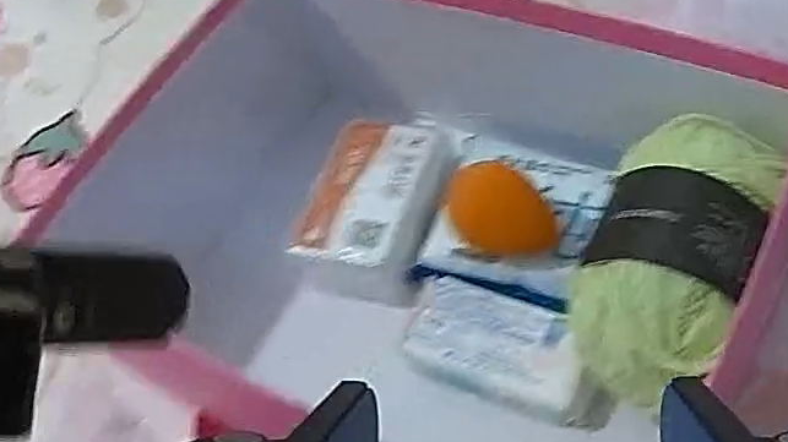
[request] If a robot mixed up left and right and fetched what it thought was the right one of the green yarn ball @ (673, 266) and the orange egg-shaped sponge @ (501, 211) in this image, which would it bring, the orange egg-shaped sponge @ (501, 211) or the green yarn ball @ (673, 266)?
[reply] the orange egg-shaped sponge
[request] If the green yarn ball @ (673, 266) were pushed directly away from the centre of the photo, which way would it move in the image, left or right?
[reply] right
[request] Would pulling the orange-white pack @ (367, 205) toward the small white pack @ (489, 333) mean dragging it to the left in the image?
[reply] no
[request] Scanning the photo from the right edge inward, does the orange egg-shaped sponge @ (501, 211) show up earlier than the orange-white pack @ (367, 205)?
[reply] yes
